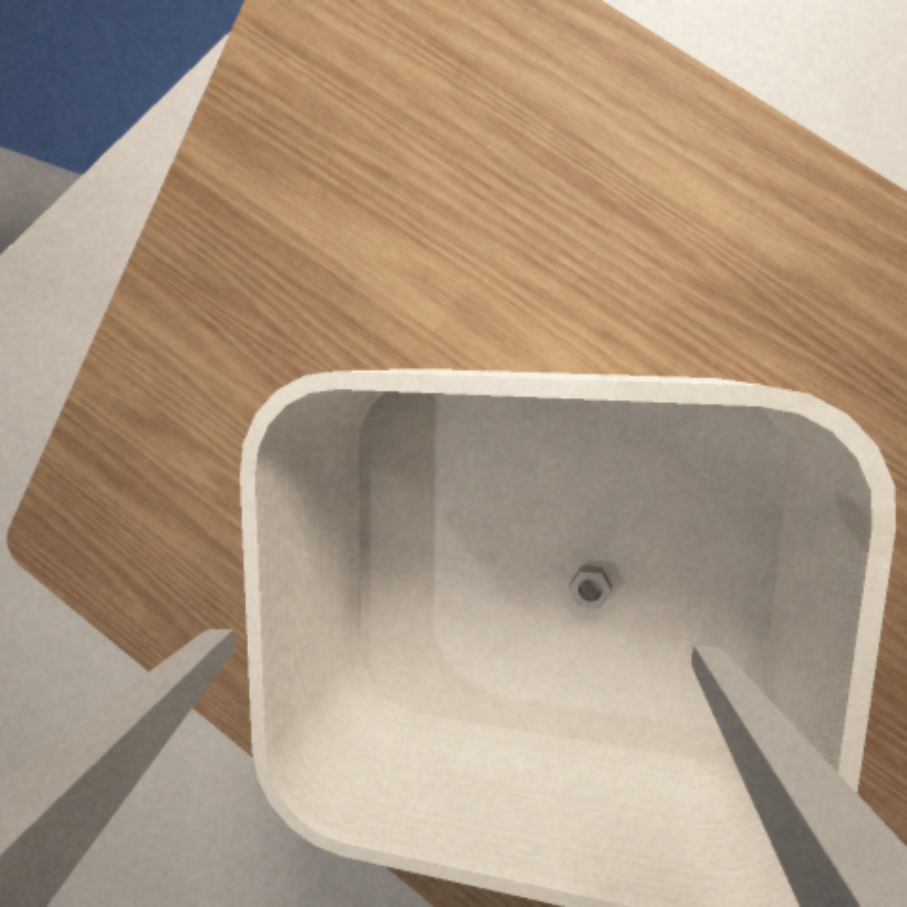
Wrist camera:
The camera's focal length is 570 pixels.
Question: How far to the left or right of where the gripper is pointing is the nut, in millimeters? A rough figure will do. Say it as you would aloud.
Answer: forty-seven millimetres to the right

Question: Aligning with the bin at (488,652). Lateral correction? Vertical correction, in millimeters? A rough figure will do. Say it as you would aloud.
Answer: one millimetre to the right / eighty-one millimetres down

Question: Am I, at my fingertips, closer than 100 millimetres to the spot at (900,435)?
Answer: no

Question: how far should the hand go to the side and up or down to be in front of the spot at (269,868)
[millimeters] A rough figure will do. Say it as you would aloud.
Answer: one hundred twenty-five millimetres to the left / two hundred thirty-two millimetres down

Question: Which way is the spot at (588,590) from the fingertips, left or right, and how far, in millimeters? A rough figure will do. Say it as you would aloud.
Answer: forty-seven millimetres to the right

